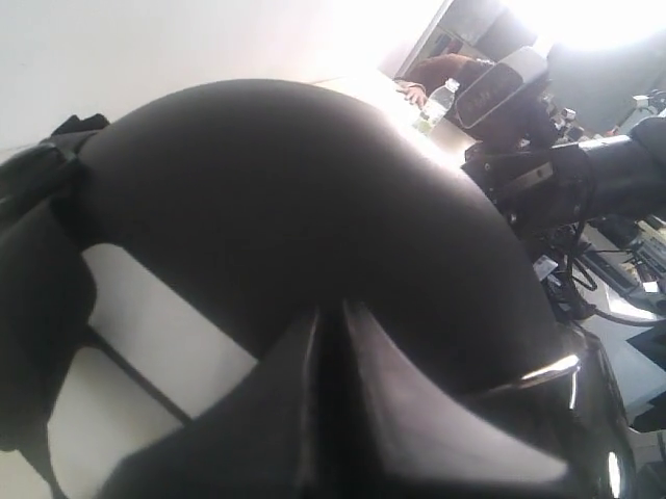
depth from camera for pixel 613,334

1336mm

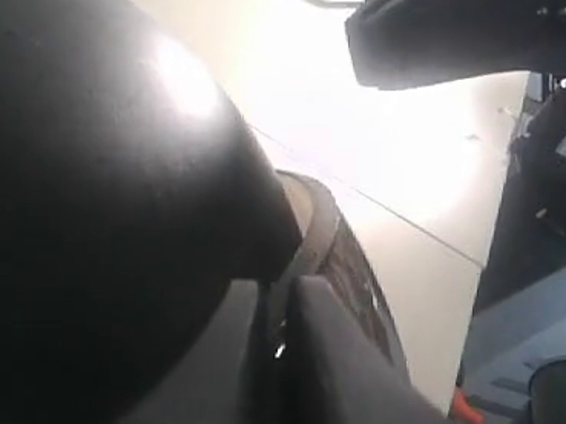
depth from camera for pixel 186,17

1110mm

